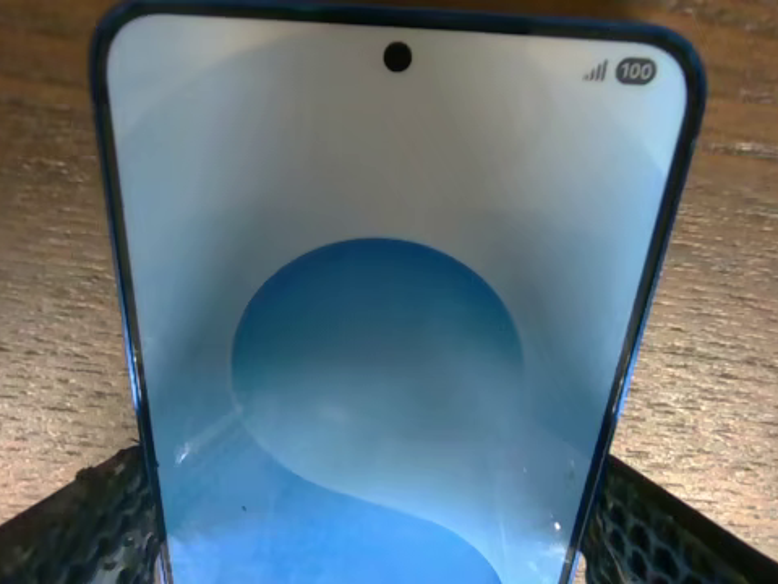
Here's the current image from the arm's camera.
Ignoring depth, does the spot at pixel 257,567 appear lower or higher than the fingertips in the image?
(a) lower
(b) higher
a
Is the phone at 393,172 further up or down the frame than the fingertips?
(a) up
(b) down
a
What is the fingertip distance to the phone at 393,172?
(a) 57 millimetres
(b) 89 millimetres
a
